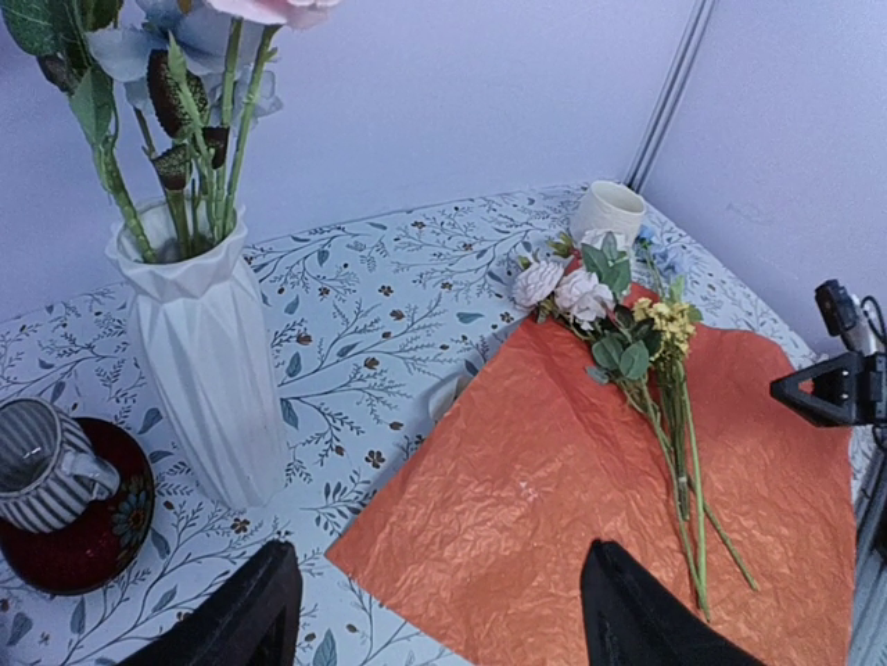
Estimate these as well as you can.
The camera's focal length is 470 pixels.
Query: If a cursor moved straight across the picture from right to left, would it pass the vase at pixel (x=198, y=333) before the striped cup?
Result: yes
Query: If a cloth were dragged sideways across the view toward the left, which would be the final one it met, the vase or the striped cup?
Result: the striped cup
